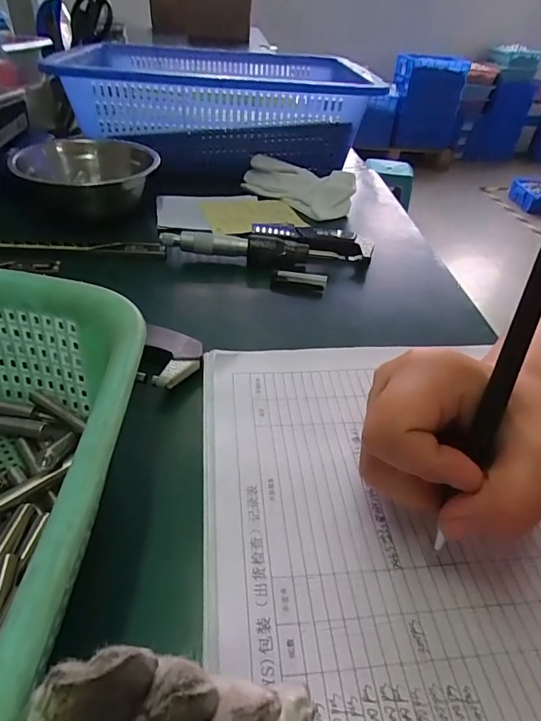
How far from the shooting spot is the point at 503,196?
99.46 inches

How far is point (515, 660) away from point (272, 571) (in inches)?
3.71

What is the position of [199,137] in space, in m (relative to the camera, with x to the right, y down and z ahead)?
(-0.075, -0.235, 0.474)

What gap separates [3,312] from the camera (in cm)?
20.8

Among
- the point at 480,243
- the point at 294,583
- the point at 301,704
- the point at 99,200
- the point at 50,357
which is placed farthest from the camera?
the point at 480,243

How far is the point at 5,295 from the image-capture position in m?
0.204

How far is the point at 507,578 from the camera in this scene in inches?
7.40

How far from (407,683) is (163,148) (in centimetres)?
49.3

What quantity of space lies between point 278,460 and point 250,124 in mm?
379

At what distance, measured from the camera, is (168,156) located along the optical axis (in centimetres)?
48.3

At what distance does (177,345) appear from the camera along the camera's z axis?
286mm

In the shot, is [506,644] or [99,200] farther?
[99,200]

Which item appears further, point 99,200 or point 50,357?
point 99,200

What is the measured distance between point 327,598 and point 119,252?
30.5cm

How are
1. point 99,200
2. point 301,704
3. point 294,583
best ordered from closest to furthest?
1. point 301,704
2. point 294,583
3. point 99,200

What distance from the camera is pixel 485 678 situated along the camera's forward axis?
0.161m

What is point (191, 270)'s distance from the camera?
0.386 meters

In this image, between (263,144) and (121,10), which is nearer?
(263,144)

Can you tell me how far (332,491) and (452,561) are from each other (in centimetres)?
5.8

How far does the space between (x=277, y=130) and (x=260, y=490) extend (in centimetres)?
40.0

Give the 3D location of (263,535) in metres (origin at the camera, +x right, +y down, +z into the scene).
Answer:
(-0.003, 0.076, 0.196)

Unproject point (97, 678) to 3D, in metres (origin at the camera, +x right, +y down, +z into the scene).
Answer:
(-0.036, 0.067, 0.094)

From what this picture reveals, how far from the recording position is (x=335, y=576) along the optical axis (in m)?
0.185
